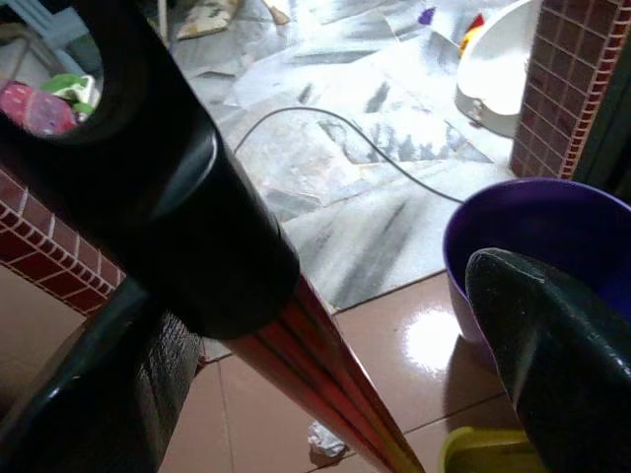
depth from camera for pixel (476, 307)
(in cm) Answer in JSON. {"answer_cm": 9.4}
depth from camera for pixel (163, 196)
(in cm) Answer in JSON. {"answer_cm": 6.2}
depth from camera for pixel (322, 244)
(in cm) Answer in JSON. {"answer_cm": 104.0}
